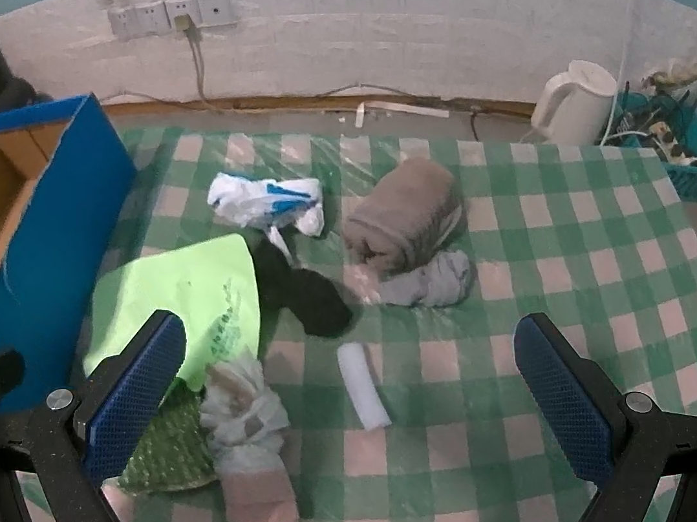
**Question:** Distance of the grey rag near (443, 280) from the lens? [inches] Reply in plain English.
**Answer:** Looking through the camera, the grey rag near (443, 280) is about 11.9 in away.

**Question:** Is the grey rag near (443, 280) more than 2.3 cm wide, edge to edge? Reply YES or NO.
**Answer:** YES

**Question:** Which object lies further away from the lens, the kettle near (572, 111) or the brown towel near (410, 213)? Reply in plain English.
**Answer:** Ranking the kettle near (572, 111) and the brown towel near (410, 213) by depth, the farther comes out as the kettle.

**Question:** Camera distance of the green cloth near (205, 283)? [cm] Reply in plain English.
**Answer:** The z-distance from the camera to the green cloth near (205, 283) is 31.5 cm.

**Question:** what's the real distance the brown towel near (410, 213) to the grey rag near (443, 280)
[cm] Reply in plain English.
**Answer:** Between the brown towel near (410, 213) and the grey rag near (443, 280), the distance is 5.9 cm.

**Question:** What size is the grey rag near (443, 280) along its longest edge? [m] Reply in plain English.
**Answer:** Taking its longest dimension, the grey rag near (443, 280) measures about 0.066 m.

